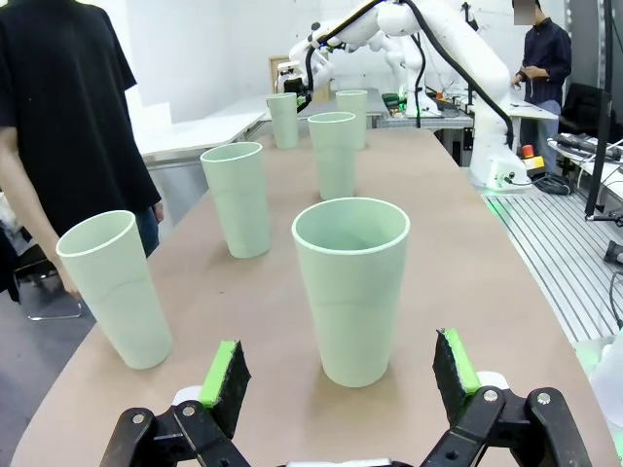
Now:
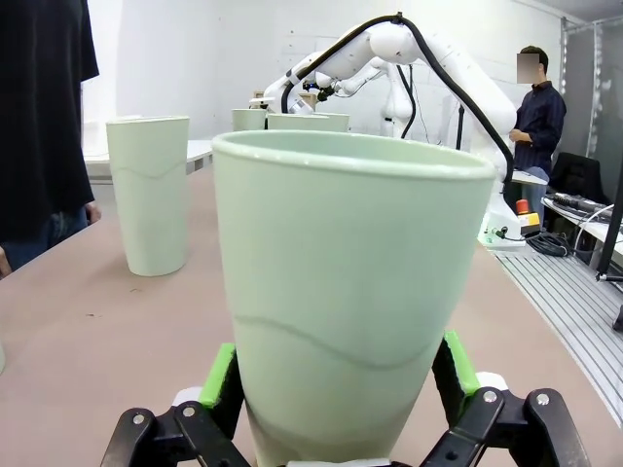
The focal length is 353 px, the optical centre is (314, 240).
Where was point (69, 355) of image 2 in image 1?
[218, 321]
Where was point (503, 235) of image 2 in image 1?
[511, 181]
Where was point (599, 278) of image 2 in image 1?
[587, 219]
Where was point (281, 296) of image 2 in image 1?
[372, 278]
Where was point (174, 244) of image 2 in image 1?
[263, 234]
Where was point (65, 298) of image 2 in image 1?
[193, 285]
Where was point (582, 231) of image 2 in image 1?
[583, 171]
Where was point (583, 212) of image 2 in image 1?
[585, 152]
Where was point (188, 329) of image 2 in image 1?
[290, 290]
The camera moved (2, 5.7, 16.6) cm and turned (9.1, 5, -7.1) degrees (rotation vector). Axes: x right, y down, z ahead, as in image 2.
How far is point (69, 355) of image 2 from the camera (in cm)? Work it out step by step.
In image 1: (218, 321)
Lens distortion: too large to triangulate
Estimated depth ~ 21.4 cm
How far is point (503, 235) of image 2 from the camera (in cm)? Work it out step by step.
In image 1: (511, 181)
Lens distortion: too large to triangulate
Estimated depth ~ 82.5 cm
